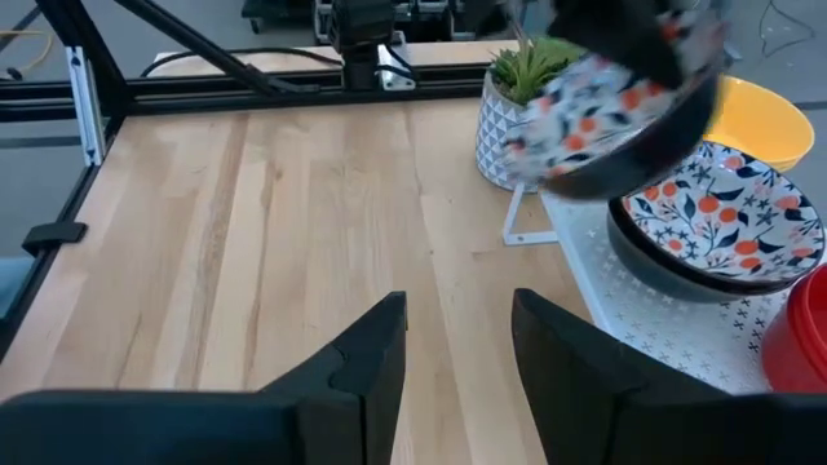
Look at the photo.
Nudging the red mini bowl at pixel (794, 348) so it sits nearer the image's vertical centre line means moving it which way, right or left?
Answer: Left
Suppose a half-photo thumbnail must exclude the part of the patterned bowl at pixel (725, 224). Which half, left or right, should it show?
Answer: Left
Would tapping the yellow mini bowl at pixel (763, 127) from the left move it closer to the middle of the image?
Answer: No
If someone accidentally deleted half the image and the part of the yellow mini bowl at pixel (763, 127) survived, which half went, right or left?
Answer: Left
